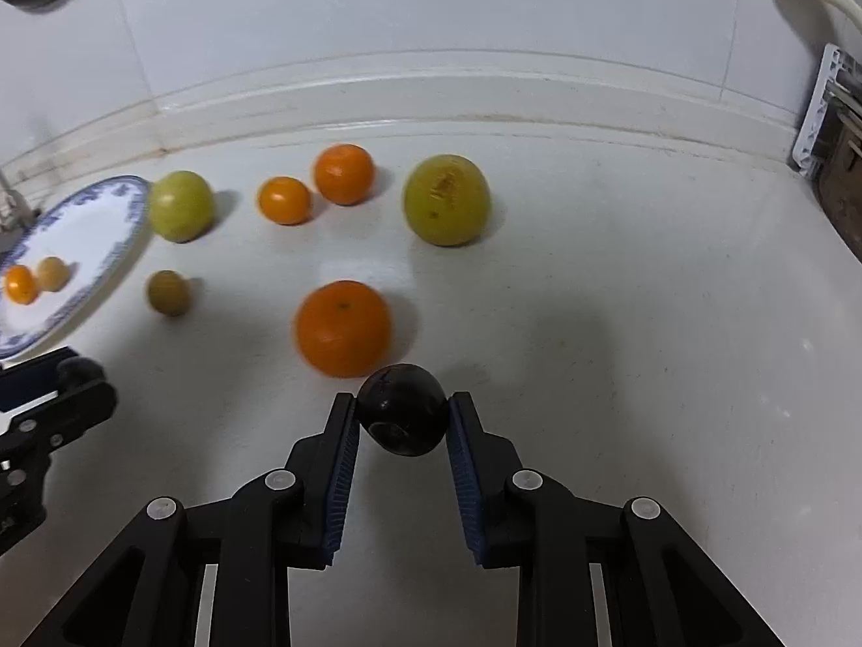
After img = np.flipud(img), which side of the small tan round fruit at x=166, y=290 is the small orange fruit at x=343, y=329 on, left or right?
right
Suppose the image is rotated so its left edge becomes the top edge. Would the small tan round fruit at x=166, y=290 be below or above the small orange fruit at x=343, y=329?
above
